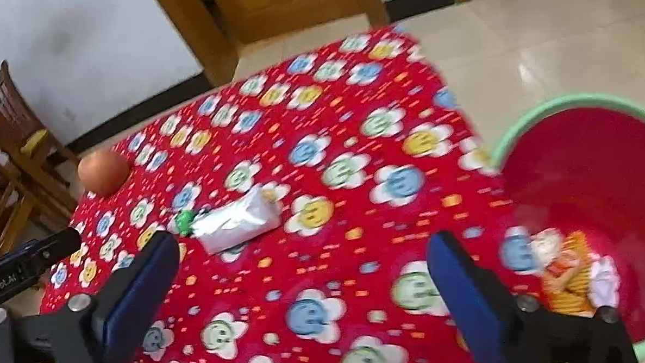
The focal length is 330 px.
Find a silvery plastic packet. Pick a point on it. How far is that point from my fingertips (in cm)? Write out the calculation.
Where the fingertips would meet: at (304, 234), depth ~ 12.9 cm
Silvery plastic packet: at (232, 224), depth ~ 25.8 cm
Ahead = object depth - fingertip depth = 25.8 - 12.9 = 12.9 cm
Right of the fingertips ~ -5.6 cm
Down from the fingertips ~ 2.9 cm
Straight-line distance = sqrt(ahead**2 + right**2 + down**2) = sqrt(12.9**2 + (-5.6)**2 + 2.9**2) = 14.4 cm
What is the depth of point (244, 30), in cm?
190.3
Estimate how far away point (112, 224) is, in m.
0.37
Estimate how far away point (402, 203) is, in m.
0.23
